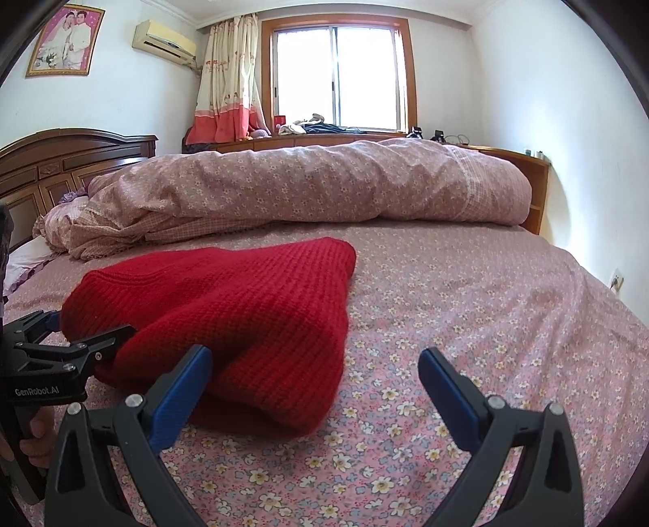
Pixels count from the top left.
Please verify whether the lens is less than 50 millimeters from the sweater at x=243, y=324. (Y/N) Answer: N.
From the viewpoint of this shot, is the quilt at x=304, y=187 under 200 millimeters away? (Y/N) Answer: N.
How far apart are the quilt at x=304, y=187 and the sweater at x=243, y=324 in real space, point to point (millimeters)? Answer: 372 millimeters.
